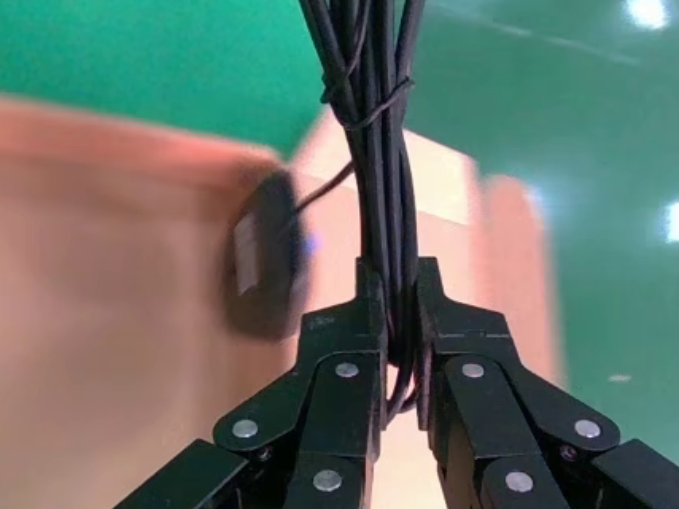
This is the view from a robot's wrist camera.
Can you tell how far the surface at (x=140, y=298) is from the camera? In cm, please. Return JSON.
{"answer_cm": 35.6}
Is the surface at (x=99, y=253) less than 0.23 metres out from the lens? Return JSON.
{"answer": false}
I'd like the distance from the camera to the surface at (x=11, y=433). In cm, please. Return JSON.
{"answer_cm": 31.1}
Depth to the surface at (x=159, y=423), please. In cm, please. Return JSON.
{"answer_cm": 34.4}
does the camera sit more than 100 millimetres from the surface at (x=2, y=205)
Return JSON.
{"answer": true}
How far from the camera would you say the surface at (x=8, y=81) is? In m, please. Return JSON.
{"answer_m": 0.353}
